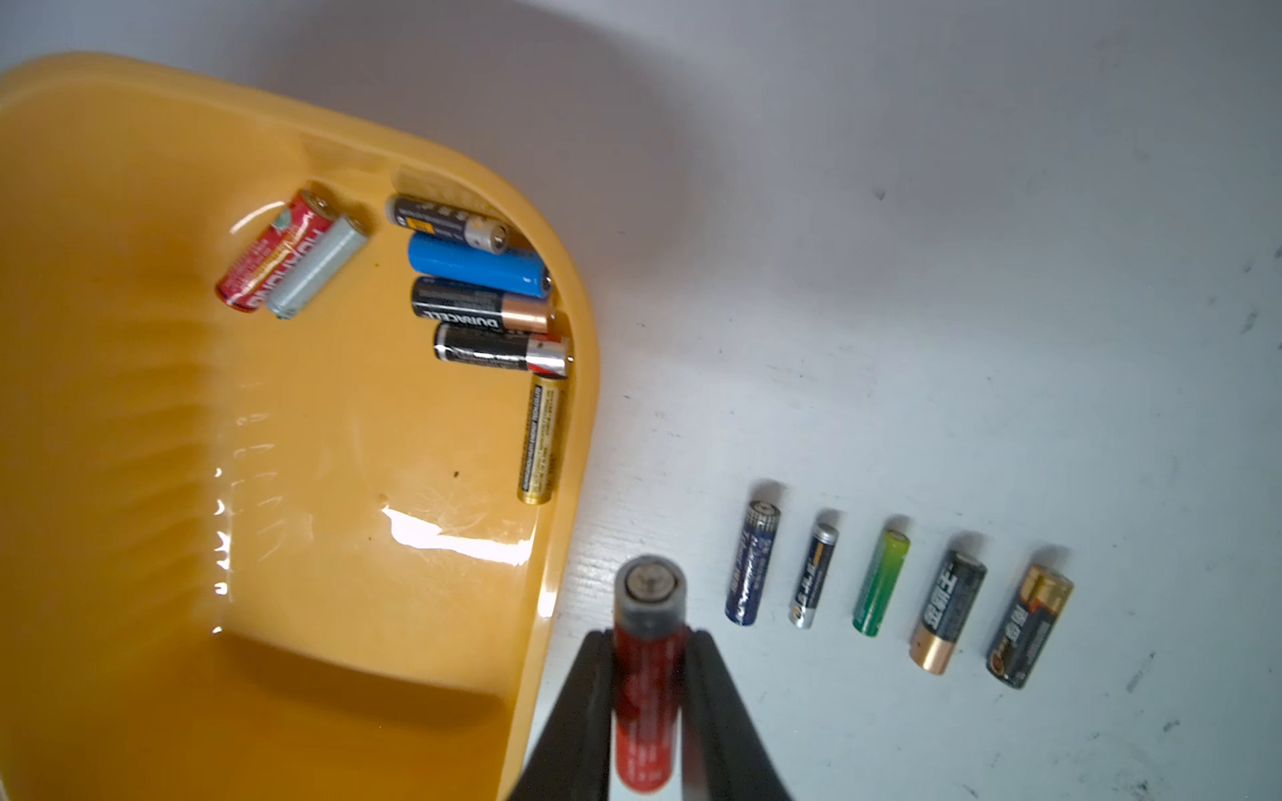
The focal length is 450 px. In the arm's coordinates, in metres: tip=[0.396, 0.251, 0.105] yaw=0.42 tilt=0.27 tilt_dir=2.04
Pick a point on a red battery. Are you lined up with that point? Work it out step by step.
Red battery: at (650, 601)
Spot straight below the gripper: (642, 654)
Offset right in the picture ≈ 0.001 m
Offset up in the picture ≈ 0.018 m
Picture right, in the arm's axes = (cos(yaw), sin(yaw)) = (cos(0.42), sin(0.42)) = (0.913, 0.408)
Picture up, in the arm's axes = (-sin(yaw), cos(yaw)) = (-0.408, 0.913)
Move = offset right × picture right + offset up × picture up = 0.001 × (0.913, 0.408) + 0.018 × (-0.408, 0.913) = (-0.006, 0.017) m
Goal = tip + move = (0.396, 0.251) + (-0.006, 0.017) = (0.390, 0.268) m
Distance to move = √((-0.006)² + 0.017²) = 0.018 m
Lined up (within 0.02 m)? 0.018 < 0.02, so yes
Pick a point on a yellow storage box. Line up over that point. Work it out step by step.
Yellow storage box: at (173, 484)
Spot straight below the gripper: (642, 654)
Offset right in the picture ≈ -0.180 m
Offset up in the picture ≈ 0.005 m
Picture right, in the arm's axes = (cos(yaw), sin(yaw)) = (cos(0.42), sin(0.42)) = (0.913, 0.408)
Picture up, in the arm's axes = (-sin(yaw), cos(yaw)) = (-0.408, 0.913)
Move = offset right × picture right + offset up × picture up = -0.180 × (0.913, 0.408) + 0.005 × (-0.408, 0.913) = (-0.166, -0.069) m
Goal = tip + move = (0.396, 0.251) + (-0.166, -0.069) = (0.230, 0.182) m
Distance to move = √((-0.166)² + (-0.069)²) = 0.180 m
Lined up to begin with (within 0.02 m)? 0.180 ≥ 0.02, so no
